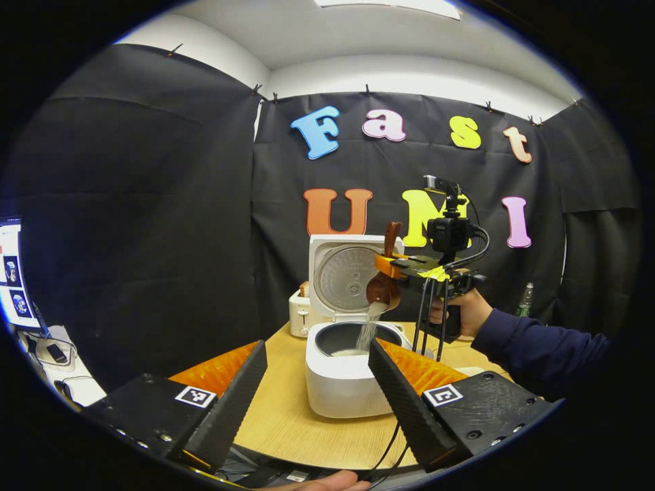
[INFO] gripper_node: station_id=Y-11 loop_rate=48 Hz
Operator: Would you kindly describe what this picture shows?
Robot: A person uses a hand-held gripper device to tip a brown scoop over an open white cooker on a wooden table, with colourful letters on black curtains behind.
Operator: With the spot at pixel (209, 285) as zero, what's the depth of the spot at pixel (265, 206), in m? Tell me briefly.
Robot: 0.208 metres farther.
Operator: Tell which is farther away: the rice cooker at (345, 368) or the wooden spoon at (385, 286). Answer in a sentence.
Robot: It would be the wooden spoon.
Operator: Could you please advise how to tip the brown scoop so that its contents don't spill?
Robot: Slowly, directly over the opening.
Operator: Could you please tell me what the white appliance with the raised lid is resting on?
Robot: The white appliance is on the wooden table.
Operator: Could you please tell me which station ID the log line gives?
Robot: The station ID in the log line is Y-11.
